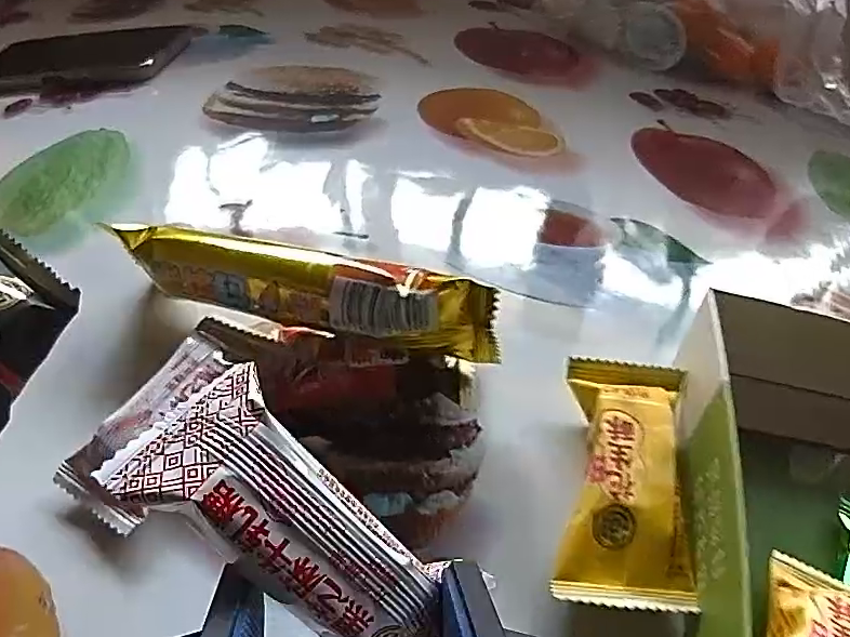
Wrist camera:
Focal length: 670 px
**Question:** Which way should the open green-and-white box at pixel 715,475 slide to get closer to the centre of the photo, right or left?
[A] left
[B] right
**Answer:** A

**Question:** For the part of the open green-and-white box at pixel 715,475 to be deleted by the crop, which half of the frame should be trimmed off, right or left?
[A] left
[B] right
**Answer:** B

**Question:** If a scanner swept across the photo starting from its left edge, which would it reach first, the long gold bar wrapper or the small gold packet at pixel 621,495?
[A] the small gold packet
[B] the long gold bar wrapper
**Answer:** B

**Question:** Imagine showing someone this image flipped left-to-right; which object would they see farther right, the white-and-red patterned packet at pixel 261,495 or the small gold packet at pixel 621,495?
[A] the small gold packet
[B] the white-and-red patterned packet
**Answer:** B

**Question:** If someone viewed this photo upside down, would the white-and-red patterned packet at pixel 261,495 look higher than the long gold bar wrapper to them?
[A] no
[B] yes
**Answer:** B

